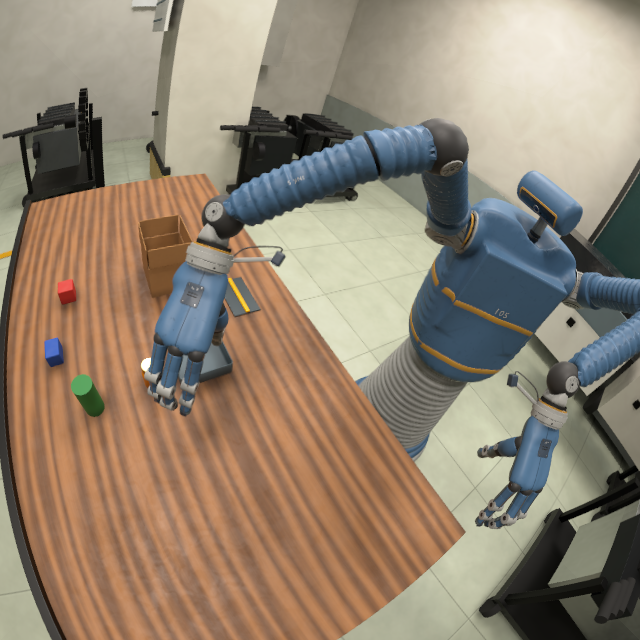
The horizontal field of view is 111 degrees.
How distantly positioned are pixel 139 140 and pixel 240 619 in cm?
549.7

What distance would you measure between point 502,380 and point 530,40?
150.04 inches

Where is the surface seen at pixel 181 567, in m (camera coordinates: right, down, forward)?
(-0.308, 0.551, 0.543)

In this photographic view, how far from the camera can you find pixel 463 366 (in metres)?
1.12

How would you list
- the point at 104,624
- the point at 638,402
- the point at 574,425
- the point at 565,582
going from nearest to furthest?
1. the point at 104,624
2. the point at 565,582
3. the point at 638,402
4. the point at 574,425

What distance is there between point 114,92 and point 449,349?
5.21 meters

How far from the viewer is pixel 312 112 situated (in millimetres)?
5339

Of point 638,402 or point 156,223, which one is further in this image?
point 638,402

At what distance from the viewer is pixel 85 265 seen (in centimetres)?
104.5

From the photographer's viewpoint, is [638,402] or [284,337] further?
[638,402]

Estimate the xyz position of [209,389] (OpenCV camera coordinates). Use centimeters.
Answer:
(-31.1, 19.6, 87.9)

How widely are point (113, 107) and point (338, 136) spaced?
3391 mm

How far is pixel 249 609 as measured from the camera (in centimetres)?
51.7

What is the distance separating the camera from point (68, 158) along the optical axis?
2388 millimetres

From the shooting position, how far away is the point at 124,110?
3547 mm

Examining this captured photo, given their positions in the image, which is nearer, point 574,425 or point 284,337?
point 284,337

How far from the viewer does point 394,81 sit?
13.079 feet

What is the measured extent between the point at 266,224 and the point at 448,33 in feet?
12.02

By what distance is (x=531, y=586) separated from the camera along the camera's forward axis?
3.816ft

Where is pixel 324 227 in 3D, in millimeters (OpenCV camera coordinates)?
(47, -958, 3322)

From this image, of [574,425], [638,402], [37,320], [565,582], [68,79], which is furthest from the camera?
[68,79]

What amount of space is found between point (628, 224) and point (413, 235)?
8.236 ft

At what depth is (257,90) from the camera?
447.9 centimetres
